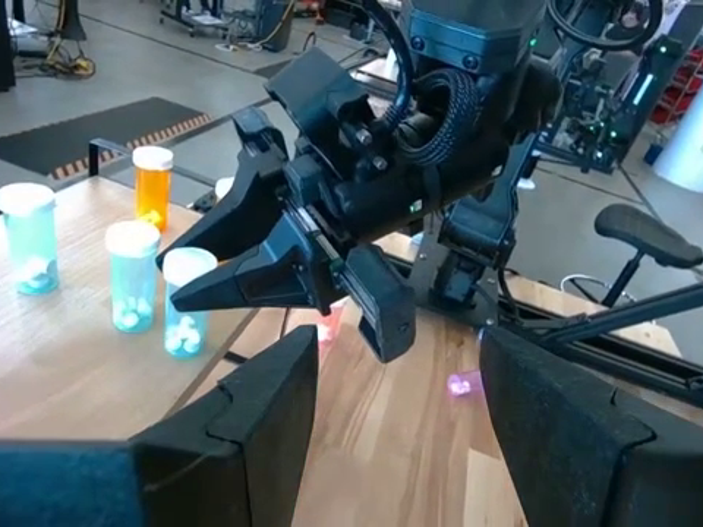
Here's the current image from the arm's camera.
Prompt: I need to know: is the point at (637,416) over 0.1 m from the camera?
Response: no

Prompt: Measure the straight-line distance from the point at (642,151) to the point at (637,416). A rough figure will do.
Response: approx. 6.3 m

Prompt: So how far away from us is the point at (161,119) in this picture? A rough figure will do.
Response: approx. 3.2 m

Prompt: Determine whether the point at (270,470) is positioned farther from the camera than the point at (645,387).
Response: no

Prompt: Quick one: depth of the point at (585,252)? A rough figure will do.
Response: approx. 2.9 m

Prompt: How far back from the lens is the point at (642,151)? A rough figure will do.
Response: approx. 5.3 m

Prompt: What's the as-the-crow-flies distance from the point at (192,79) to the point at (645,387)? A rough figure will do.
Response: approx. 4.2 m

